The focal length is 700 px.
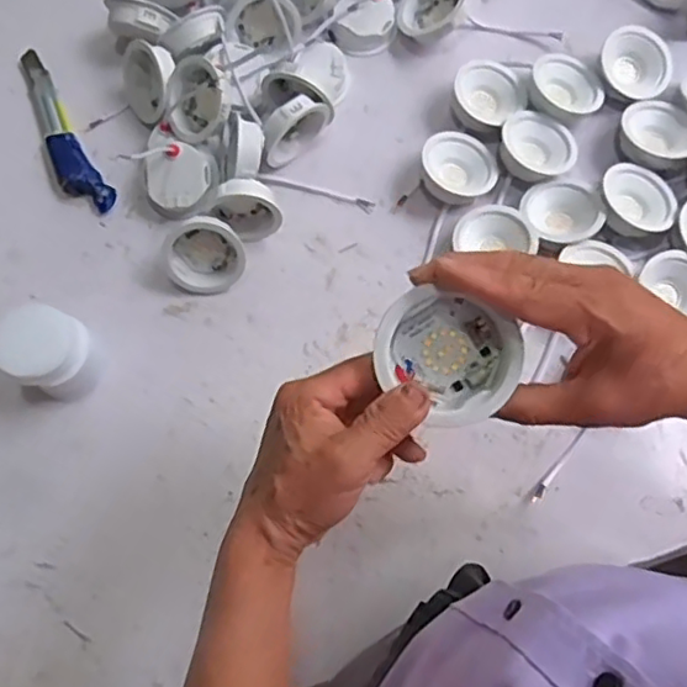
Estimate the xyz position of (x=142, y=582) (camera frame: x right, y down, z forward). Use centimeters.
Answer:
(-16.7, 19.9, 57.1)

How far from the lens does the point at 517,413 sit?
1.166 ft

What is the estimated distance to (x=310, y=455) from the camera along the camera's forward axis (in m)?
0.329

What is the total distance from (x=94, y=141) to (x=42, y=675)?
49.1cm

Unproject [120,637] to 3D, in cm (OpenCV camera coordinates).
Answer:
(-18.2, 23.9, 55.7)

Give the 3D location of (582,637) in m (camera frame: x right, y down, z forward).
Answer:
(0.101, 0.125, 0.302)

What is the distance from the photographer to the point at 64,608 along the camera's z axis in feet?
1.854

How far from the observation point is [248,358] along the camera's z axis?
0.633 m

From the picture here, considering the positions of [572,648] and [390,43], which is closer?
[572,648]

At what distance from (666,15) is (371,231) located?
1.272 ft

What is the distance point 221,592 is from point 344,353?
1.076 feet

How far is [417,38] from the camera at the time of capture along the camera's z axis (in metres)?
0.732

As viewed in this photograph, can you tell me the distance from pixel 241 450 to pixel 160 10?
42.6 cm

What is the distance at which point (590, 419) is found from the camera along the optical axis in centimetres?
34.9

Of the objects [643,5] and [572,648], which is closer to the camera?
[572,648]

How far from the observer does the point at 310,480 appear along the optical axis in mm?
327

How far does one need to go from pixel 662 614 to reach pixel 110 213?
56.2 cm

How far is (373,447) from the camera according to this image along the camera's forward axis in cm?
33.6

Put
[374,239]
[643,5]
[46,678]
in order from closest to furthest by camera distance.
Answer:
[46,678] < [374,239] < [643,5]

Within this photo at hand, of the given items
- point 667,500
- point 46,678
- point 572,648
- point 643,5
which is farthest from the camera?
point 643,5

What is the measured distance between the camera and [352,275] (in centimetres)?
66.3

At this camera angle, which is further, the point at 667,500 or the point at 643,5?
the point at 643,5
